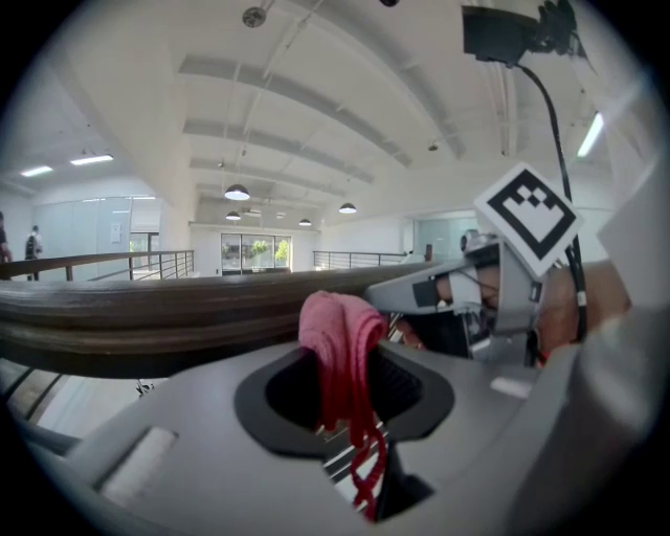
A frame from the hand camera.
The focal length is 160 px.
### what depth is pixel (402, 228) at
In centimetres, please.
477.1cm

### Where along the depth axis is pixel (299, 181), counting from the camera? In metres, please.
4.898m

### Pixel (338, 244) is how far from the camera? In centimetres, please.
671.7cm

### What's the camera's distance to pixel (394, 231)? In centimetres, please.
491.6cm

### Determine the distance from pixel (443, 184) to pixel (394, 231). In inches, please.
80.3in

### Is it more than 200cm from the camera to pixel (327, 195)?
yes

